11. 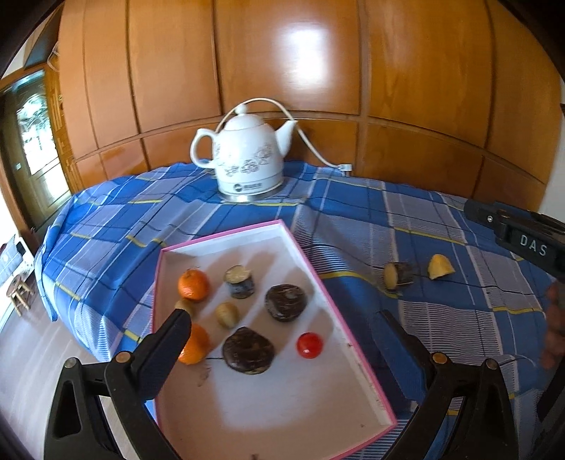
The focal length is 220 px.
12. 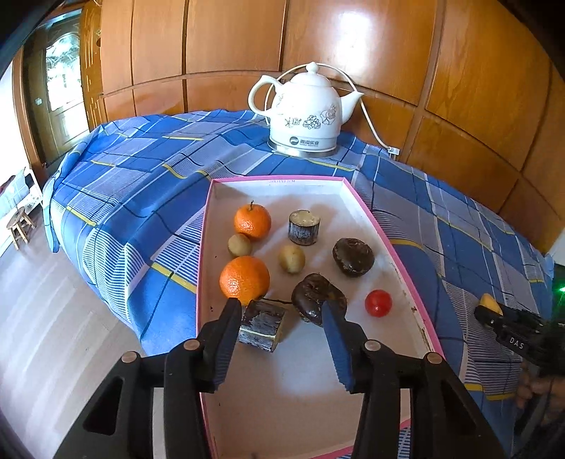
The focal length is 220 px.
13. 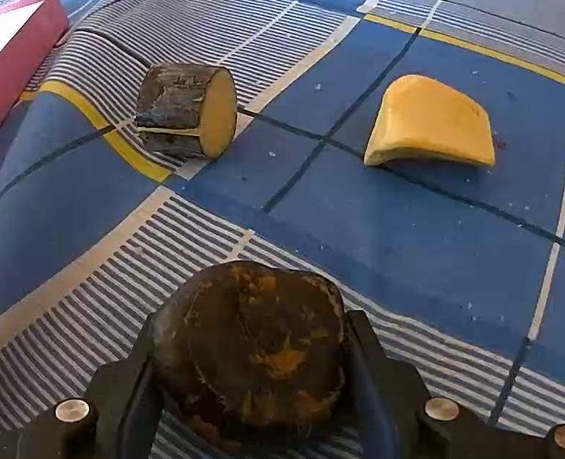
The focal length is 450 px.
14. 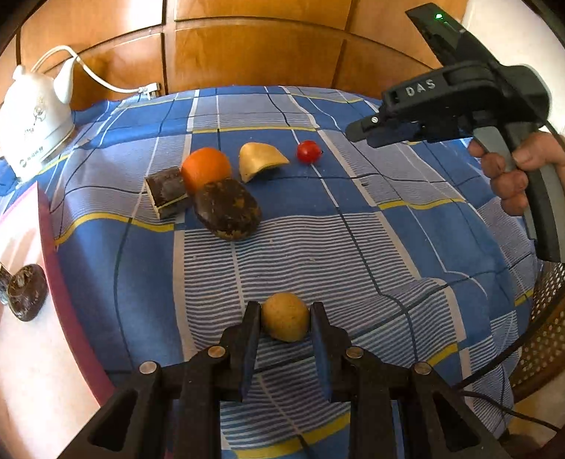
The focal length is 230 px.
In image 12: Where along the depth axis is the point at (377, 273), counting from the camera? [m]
0.217 meters
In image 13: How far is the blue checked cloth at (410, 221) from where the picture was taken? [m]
0.146 meters
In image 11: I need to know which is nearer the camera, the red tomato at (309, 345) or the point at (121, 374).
The point at (121, 374)
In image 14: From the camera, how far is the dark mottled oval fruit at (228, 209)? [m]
0.141 meters
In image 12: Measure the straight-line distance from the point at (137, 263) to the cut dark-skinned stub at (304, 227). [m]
0.183 meters
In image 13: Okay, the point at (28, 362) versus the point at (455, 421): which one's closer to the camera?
The point at (455, 421)
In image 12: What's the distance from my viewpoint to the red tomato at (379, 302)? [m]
0.171 meters
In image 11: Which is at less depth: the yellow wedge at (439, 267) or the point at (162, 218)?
The yellow wedge at (439, 267)
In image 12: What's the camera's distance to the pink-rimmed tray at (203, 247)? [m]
0.192 meters
